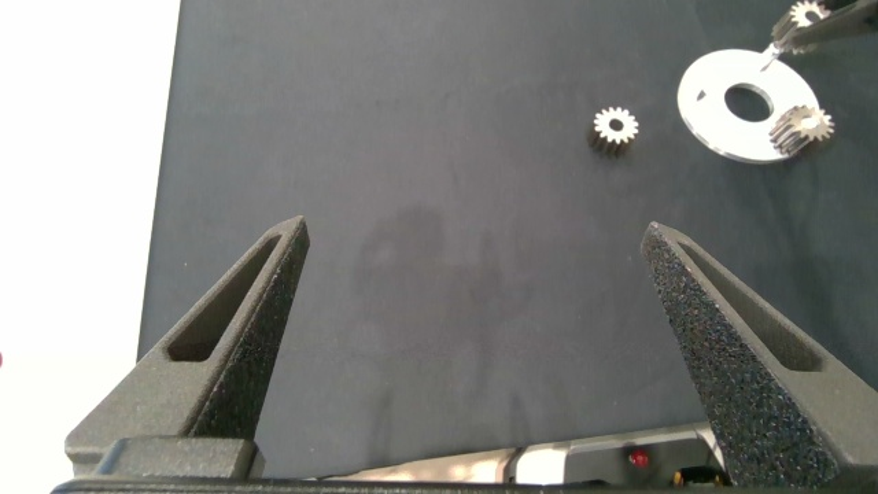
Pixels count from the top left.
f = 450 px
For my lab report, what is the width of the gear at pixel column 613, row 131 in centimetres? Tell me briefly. 4.0 cm, roughly.
